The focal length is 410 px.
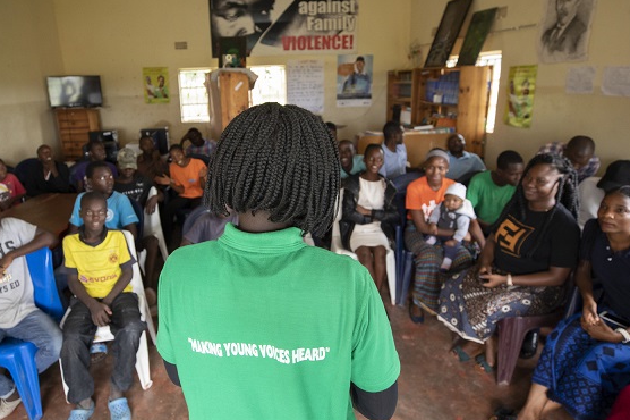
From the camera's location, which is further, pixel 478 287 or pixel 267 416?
pixel 478 287

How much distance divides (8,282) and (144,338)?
0.85 metres

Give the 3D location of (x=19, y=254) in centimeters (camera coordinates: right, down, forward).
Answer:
(-170, 26, 218)

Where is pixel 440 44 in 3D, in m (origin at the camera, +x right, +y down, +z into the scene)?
(1.66, -2.24, 5.69)

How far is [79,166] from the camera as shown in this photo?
467cm

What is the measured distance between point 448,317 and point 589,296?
77 centimetres

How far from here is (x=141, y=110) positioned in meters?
6.62

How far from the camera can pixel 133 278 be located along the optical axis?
248 cm

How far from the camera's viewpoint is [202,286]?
73cm

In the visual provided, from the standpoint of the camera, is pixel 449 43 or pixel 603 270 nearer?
pixel 603 270

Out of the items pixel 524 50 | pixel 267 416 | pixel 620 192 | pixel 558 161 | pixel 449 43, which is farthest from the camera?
pixel 449 43

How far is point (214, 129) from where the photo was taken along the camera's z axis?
3541 mm

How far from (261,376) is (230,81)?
9.28 feet

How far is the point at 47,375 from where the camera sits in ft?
8.37

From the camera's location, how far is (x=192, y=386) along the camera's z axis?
822 mm

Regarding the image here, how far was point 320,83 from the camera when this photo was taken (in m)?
6.99

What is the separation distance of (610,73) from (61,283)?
4.41 metres

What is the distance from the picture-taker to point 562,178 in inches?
100

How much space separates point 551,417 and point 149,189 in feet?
11.2

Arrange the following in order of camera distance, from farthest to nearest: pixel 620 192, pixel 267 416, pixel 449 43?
pixel 449 43 > pixel 620 192 > pixel 267 416

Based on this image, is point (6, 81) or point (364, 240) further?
point (6, 81)

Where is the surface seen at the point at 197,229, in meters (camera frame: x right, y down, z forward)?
(-0.89, 0.15, 2.99)

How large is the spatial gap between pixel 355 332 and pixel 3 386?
233 centimetres
